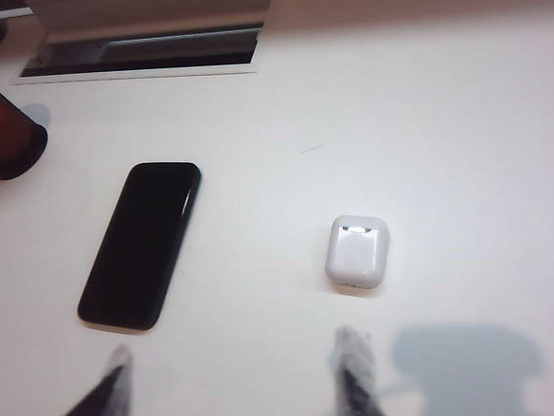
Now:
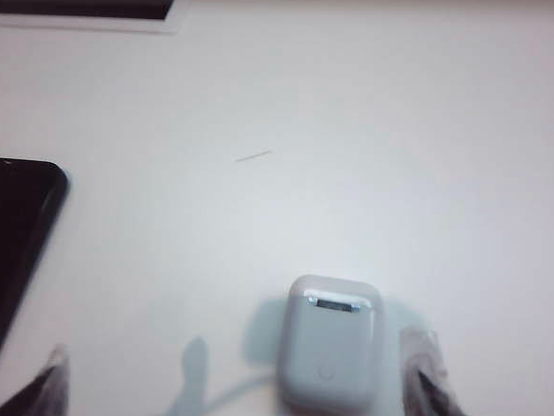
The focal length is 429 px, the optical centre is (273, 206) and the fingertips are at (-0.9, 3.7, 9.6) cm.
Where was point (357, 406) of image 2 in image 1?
[372, 282]
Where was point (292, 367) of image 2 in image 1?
[333, 261]
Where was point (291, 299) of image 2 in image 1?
[332, 229]
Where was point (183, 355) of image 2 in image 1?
[273, 263]
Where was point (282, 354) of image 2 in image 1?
[327, 257]
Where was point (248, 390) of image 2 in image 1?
[311, 279]
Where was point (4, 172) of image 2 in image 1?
[162, 171]
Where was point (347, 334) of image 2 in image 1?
[364, 244]
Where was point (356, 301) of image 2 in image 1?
[370, 227]
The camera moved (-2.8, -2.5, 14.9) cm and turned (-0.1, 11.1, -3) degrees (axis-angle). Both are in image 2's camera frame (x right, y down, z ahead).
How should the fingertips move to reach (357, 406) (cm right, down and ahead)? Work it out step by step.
Match in image 1: (372, 282)
Lens distortion: small
Without the rotation = (372, 282) rotated by (0.1, -11.1, 3) degrees = (283, 282)
Shift in y = 282 - 406 = -124 px
Pixels from centre = 282 - 206 = 76 px
Depth = (focal length · move down - pixels from centre · move ahead) / shift = (429 · (-2.5) - 76 · 14.9) / (-124) = (-1072.5 - 1132.4) / (-124) = -2204.9 / (-124) = 17.8 cm
Right of the camera = (x - centre x) · depth / focal length = (357 - 273) · 17.8 / 429 = 3.5 cm
Down from the camera = (y - centre y) · depth / focal length = (406 - 206) · 17.8 / 429 = 8.3 cm
From the fingertips = (right, down, depth) - fingertips = (3.5, 8.3, 17.8) - (-0.9, 3.7, 9.6) = (4.4, 4.6, 8.2) cm
Would the fingertips close on that exact spot? no
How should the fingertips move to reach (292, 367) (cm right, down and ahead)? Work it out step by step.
Match in image 1: (333, 261)
Lens distortion: small
Without the rotation = (333, 261) rotated by (0.1, -11.1, 3) degrees = (247, 261)
Shift in y = 261 - 367 = -106 px
Pixels from centre = 261 - 206 = 55 px
Depth = (focal length · move down - pixels from centre · move ahead) / shift = (429 · (-2.5) - 55 · 14.9) / (-106) = (-1072.5 - 819.5) / (-106) = -1892 / (-106) = 17.8 cm
Right of the camera = (x - centre x) · depth / focal length = (292 - 273) · 17.8 / 429 = 0.8 cm
Down from the camera = (y - centre y) · depth / focal length = (367 - 206) · 17.8 / 429 = 6.7 cm
From the fingertips = (right, down, depth) - fingertips = (0.8, 6.7, 17.8) - (-0.9, 3.7, 9.6) = (1.7, 3.0, 8.2) cm
Would the fingertips close on that exact spot? no
